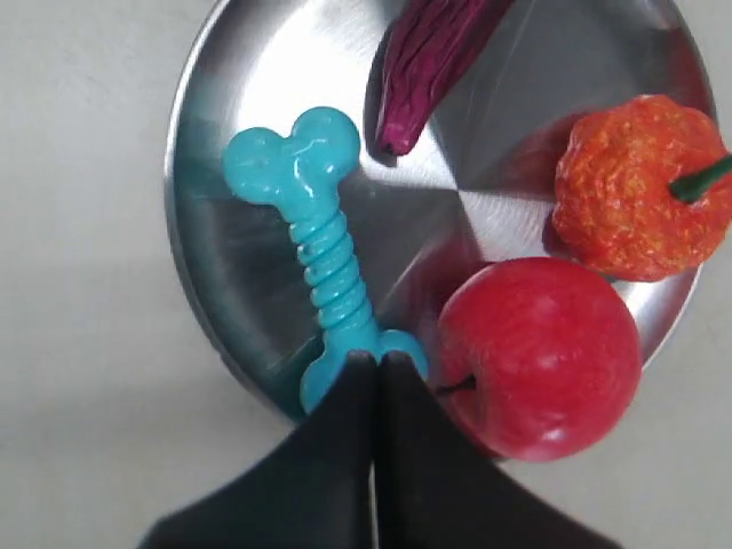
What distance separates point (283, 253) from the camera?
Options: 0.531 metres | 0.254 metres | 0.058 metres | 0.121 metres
0.254 metres
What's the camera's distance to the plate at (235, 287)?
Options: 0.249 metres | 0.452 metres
0.249 metres
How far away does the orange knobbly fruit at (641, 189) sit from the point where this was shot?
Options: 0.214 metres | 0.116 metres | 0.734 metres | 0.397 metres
0.214 metres
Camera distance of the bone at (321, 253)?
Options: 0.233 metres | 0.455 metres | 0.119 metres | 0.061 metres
0.233 metres
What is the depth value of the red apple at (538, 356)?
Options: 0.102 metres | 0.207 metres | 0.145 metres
0.207 metres
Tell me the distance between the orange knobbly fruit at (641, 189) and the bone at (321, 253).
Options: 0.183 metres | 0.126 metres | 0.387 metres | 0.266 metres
0.126 metres
